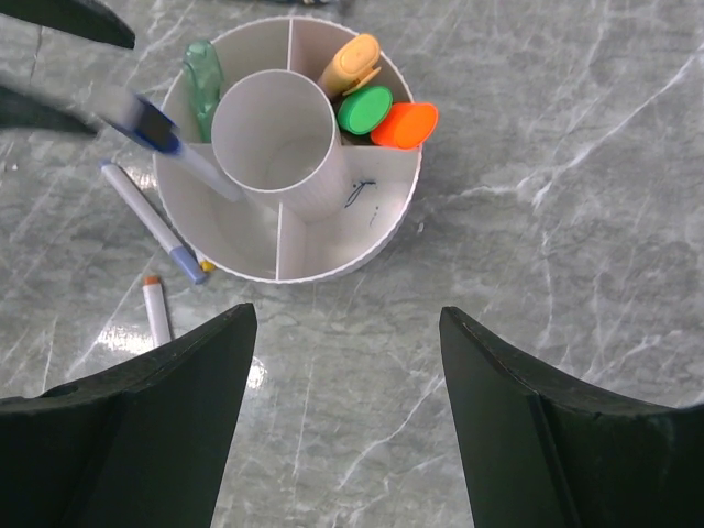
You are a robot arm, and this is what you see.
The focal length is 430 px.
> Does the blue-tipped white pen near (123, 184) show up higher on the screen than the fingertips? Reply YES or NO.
YES.
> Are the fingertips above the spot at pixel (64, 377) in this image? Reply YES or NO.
YES.
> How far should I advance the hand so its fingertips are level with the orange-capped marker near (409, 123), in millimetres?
Approx. 101 millimetres.
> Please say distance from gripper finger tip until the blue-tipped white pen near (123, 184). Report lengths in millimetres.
Approx. 266 millimetres.
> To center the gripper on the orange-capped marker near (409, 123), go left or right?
Right.
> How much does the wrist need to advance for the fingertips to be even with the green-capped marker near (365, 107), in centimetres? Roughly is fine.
Approx. 11 centimetres.
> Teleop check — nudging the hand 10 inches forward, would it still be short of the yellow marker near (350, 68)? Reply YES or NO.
NO.
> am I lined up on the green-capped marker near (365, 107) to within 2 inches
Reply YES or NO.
YES.
